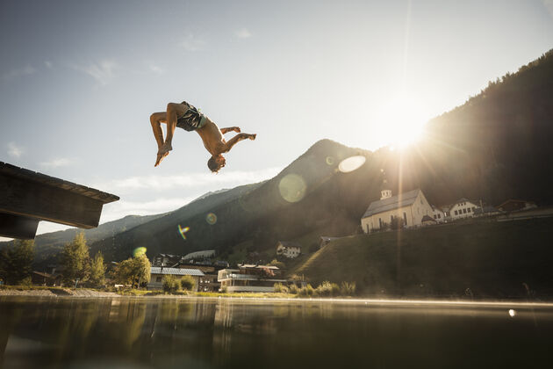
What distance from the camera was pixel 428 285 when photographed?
31078mm

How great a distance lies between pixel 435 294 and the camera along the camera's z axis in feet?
92.1

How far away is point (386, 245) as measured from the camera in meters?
47.1

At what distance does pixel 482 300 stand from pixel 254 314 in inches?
1002

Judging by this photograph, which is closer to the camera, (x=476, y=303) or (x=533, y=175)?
(x=476, y=303)

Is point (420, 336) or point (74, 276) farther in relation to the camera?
point (74, 276)

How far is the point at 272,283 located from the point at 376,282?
76.7 ft

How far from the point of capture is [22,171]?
2.85 metres

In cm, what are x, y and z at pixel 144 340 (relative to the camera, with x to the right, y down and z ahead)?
(-149, 176, 286)

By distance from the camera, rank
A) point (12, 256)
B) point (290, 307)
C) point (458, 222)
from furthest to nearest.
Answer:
point (458, 222) > point (12, 256) > point (290, 307)

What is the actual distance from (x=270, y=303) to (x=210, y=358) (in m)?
12.7

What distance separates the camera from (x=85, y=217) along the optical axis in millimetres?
3340

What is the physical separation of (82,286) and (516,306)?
60246 millimetres

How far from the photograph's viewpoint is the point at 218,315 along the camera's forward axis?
19.9ft

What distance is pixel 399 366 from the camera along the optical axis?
206 cm

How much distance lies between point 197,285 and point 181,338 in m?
66.5

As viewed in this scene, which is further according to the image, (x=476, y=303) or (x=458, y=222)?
(x=458, y=222)

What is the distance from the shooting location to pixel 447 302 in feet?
56.7

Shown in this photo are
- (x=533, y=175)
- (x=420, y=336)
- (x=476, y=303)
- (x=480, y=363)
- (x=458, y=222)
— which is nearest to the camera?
(x=480, y=363)

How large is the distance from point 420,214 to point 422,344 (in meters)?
84.1

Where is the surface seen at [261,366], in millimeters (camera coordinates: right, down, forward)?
(-119, 1414, 1966)

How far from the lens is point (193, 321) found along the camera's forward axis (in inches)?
187

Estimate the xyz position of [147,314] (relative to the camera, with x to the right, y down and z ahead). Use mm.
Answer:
(-3016, 3036, 5938)
